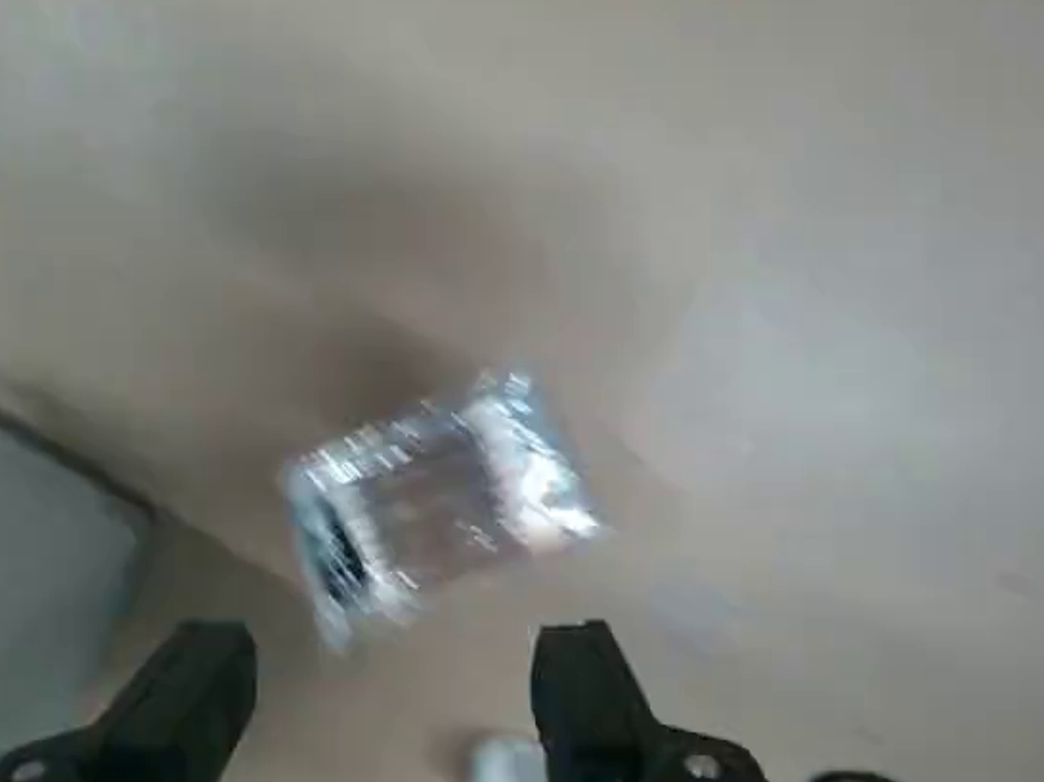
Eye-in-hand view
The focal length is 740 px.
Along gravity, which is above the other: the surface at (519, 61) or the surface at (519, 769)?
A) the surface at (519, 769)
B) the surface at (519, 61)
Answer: A
